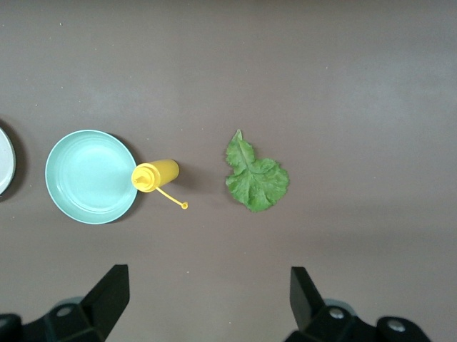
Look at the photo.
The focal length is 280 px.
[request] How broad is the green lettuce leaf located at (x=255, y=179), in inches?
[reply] 4.0 inches
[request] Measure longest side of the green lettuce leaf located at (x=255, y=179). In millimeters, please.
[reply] 144 millimeters
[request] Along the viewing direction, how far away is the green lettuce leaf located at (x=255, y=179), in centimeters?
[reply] 57.1 centimeters
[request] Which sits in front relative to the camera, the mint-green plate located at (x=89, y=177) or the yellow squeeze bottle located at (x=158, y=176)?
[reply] the yellow squeeze bottle
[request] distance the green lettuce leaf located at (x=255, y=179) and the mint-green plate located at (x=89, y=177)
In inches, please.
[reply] 13.9 inches
